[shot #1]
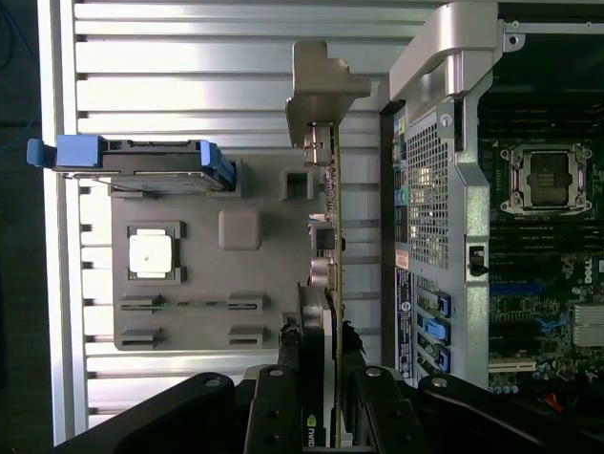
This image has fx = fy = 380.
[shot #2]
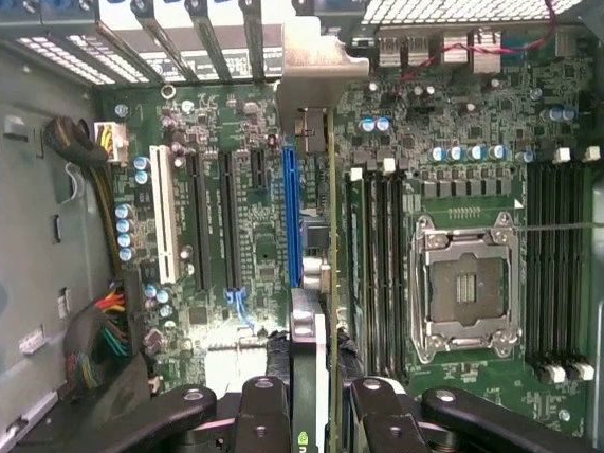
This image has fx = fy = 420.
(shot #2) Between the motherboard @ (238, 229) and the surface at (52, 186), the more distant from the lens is the motherboard @ (238, 229).
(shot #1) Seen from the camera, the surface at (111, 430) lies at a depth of 78 millimeters.
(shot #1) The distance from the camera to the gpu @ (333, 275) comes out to 146 millimeters.
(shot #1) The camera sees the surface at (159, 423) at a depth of 81 millimeters.
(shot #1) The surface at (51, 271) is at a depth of 397 millimeters.
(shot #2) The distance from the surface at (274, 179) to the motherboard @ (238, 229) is 41 millimeters.
